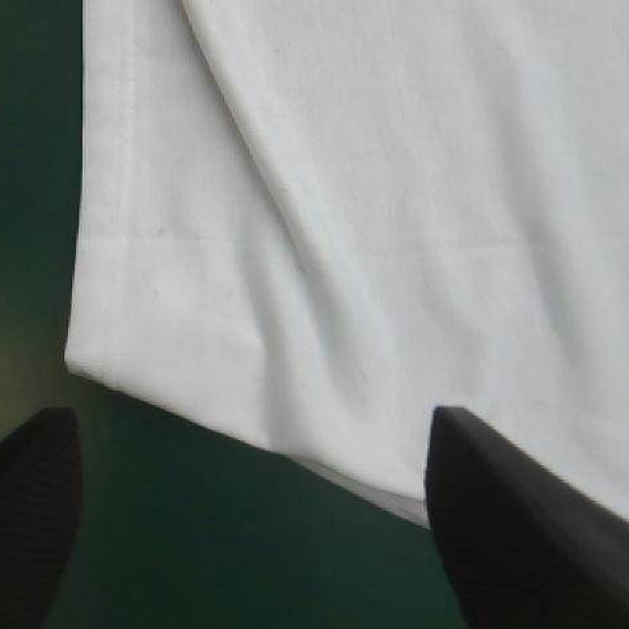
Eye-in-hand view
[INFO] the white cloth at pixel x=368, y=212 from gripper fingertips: 178 millimeters.
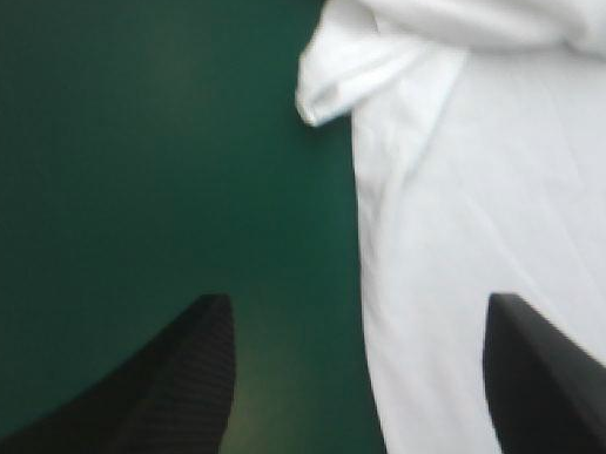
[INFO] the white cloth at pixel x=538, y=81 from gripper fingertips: 239 millimeters.
